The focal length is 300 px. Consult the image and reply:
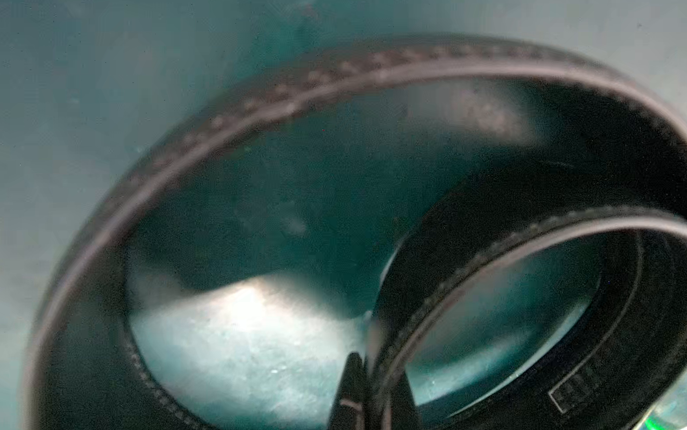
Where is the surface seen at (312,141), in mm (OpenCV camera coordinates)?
(-7, -17, 75)

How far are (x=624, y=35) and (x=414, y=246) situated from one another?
0.078m

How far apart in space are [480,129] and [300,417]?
0.127 m

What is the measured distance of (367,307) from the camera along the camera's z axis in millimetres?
106

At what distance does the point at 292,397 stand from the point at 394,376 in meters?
0.062

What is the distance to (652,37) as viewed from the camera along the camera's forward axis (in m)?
0.076

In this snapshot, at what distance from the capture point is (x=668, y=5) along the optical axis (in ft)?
0.238

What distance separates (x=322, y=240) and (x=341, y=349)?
0.155 ft

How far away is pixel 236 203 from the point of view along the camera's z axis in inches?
3.11

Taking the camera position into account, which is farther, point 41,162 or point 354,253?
point 354,253

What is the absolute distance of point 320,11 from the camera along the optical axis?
6.2 centimetres

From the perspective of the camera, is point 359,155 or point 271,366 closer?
point 359,155

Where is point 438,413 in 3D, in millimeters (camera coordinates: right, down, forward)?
(49, 95, 152)

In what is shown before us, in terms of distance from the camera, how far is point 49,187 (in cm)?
6.9

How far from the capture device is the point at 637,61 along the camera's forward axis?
78mm

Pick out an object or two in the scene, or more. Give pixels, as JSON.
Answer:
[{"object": "belt", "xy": [308, 85]}]

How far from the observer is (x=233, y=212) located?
3.15 inches

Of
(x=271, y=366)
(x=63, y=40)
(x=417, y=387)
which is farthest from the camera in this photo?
(x=417, y=387)
